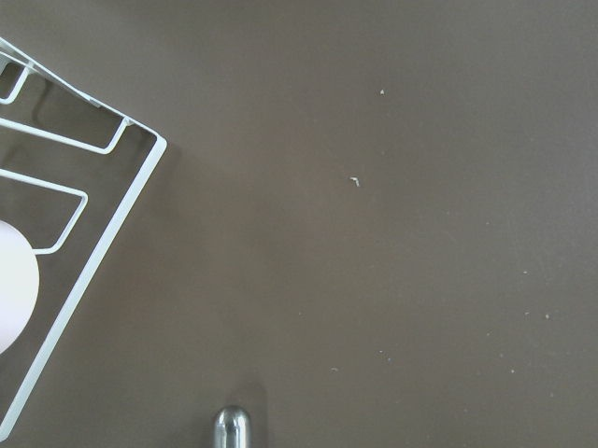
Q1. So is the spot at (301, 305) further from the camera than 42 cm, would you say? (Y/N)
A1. N

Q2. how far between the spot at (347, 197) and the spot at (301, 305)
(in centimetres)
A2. about 7.7 cm

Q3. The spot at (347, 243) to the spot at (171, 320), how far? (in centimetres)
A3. about 12.6 cm

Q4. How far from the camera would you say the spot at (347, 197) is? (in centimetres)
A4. about 28.7 cm

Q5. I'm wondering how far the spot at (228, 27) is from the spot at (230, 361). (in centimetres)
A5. about 22.5 cm

